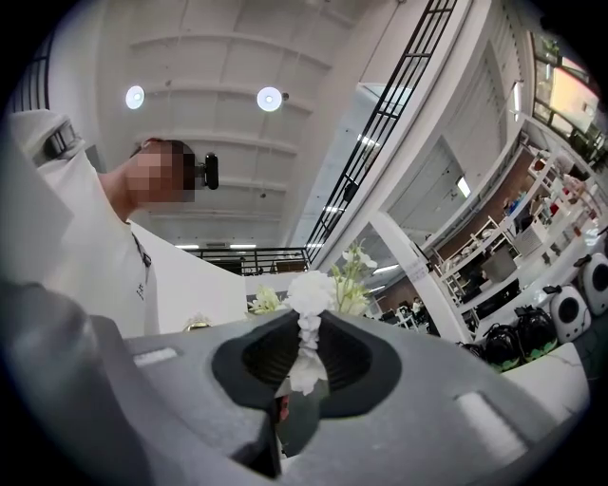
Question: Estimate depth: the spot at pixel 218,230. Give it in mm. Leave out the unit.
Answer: 5847

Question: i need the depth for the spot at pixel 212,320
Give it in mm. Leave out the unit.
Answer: 1220

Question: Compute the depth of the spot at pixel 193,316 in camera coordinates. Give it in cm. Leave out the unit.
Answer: 113

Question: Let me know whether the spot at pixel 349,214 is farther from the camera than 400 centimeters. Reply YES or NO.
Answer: NO

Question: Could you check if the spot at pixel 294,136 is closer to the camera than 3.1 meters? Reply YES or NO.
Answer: NO

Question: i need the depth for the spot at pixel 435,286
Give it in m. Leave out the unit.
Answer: 1.23

